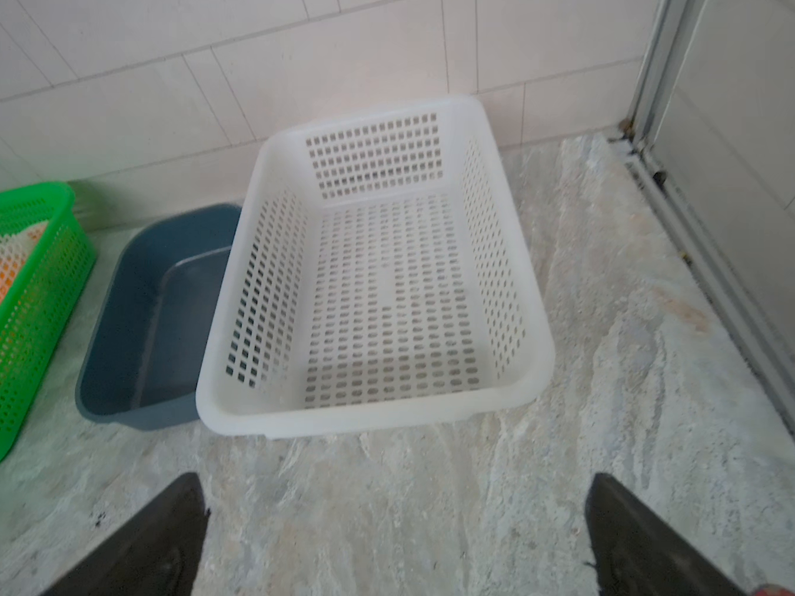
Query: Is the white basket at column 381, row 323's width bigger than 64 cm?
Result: Nope
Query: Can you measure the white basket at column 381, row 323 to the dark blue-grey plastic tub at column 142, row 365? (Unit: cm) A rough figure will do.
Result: 28 cm
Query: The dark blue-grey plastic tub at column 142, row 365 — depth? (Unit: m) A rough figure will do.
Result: 0.46 m
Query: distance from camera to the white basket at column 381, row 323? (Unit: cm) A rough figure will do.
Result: 42 cm
